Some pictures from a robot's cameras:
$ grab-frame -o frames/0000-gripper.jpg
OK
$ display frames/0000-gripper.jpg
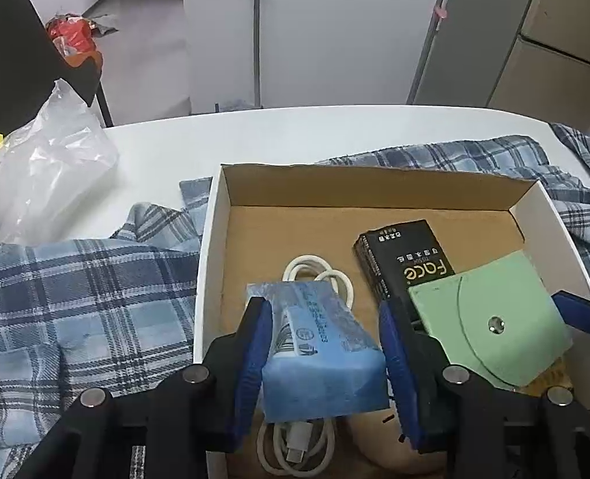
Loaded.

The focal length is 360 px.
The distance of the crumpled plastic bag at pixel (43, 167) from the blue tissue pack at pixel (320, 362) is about twenty-two centimetres.
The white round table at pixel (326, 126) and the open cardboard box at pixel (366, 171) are twelve centimetres apart.
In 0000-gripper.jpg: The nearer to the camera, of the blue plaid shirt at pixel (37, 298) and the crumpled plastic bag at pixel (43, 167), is the blue plaid shirt.
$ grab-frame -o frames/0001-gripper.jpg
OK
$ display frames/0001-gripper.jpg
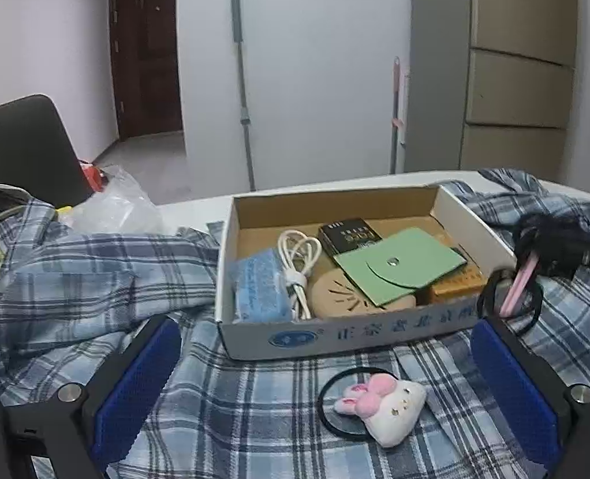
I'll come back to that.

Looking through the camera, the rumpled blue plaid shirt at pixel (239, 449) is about eighteen centimetres away.
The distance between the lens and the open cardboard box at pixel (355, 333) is twenty-three centimetres.
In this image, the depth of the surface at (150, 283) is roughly twenty-seven centimetres.
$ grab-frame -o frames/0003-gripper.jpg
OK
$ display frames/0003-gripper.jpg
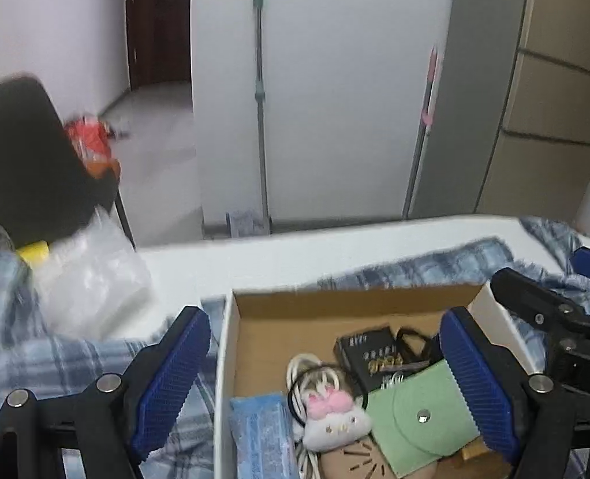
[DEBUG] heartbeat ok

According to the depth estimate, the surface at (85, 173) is eighty-three centimetres from the camera.
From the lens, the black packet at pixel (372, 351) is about twenty-seven centimetres away.
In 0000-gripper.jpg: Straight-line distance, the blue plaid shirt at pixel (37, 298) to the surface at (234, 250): twelve centimetres.
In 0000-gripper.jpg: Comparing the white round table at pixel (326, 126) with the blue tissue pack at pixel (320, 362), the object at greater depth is the white round table.
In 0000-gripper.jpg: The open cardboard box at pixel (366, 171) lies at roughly twenty-two centimetres from the camera.
